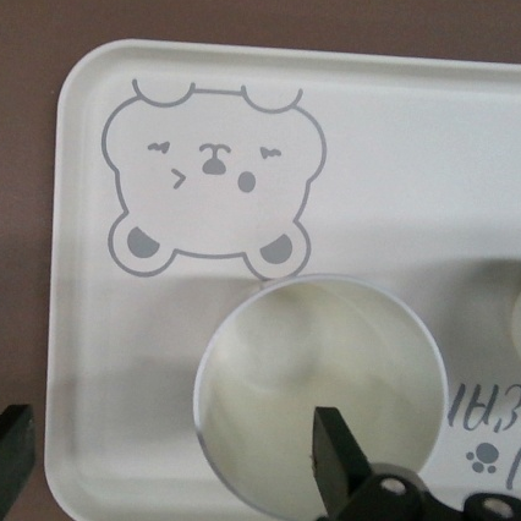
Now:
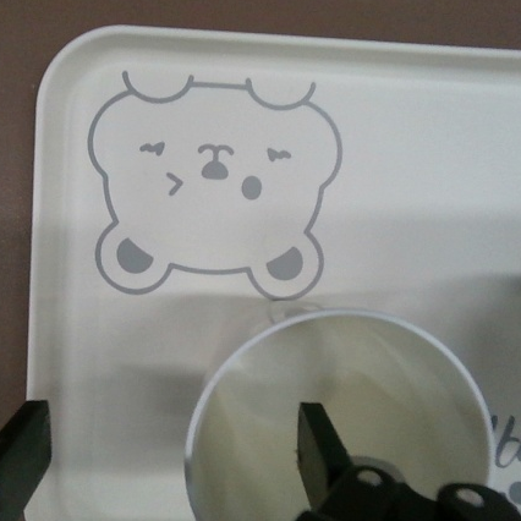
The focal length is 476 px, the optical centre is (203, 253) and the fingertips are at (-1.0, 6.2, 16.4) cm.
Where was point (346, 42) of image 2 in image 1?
[330, 54]
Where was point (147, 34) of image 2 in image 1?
[154, 47]
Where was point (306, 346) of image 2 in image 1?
[295, 322]
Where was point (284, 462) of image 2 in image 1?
[280, 426]
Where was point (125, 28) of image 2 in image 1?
[135, 42]
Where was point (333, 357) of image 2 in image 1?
[319, 332]
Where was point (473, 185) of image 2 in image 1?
[444, 180]
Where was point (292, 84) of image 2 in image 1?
[282, 91]
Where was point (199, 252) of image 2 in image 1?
[200, 239]
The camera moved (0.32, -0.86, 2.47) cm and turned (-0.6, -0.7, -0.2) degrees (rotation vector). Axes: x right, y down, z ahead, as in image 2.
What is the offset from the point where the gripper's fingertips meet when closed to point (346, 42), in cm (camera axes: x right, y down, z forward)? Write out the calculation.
Match in image 1: (330, 54)
Lens distortion: small
With the camera's turn undone = (330, 54) rotated by (0.6, 0.7, 0.2) degrees = (338, 48)
Shift in x = 338 - 346 = -8 px, too small to triangulate
Depth ≈ 18.3 cm
Right of the camera = (x - centre x) · depth / focal length = (346 - 203) · 18.3 / 476 = 5.5 cm
Down from the camera = (y - centre y) · depth / focal length = (42 - 253) · 18.3 / 476 = -8.1 cm
From the fingertips = (right, down, depth) - fingertips = (5.5, -8.1, 18.3) - (-1.0, 6.2, 16.4) = (6.5, -14.3, 1.9) cm
Would closing now pinch that exact spot? no
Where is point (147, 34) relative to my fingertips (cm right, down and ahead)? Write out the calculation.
Match in image 1: (154, 47)
Lens distortion: small, but the point shifts too little to triangulate reliably
Depth ≈ 18.2 cm
Right of the camera = (x - centre x) · depth / focal length = (147 - 203) · 18.2 / 476 = -2.1 cm
Down from the camera = (y - centre y) · depth / focal length = (34 - 253) · 18.2 / 476 = -8.4 cm
From the fingertips = (right, down, depth) - fingertips = (-2.1, -8.4, 18.2) - (-1.0, 6.2, 16.4) = (-1.1, -14.6, 1.8) cm
Would closing now pinch that exact spot? no
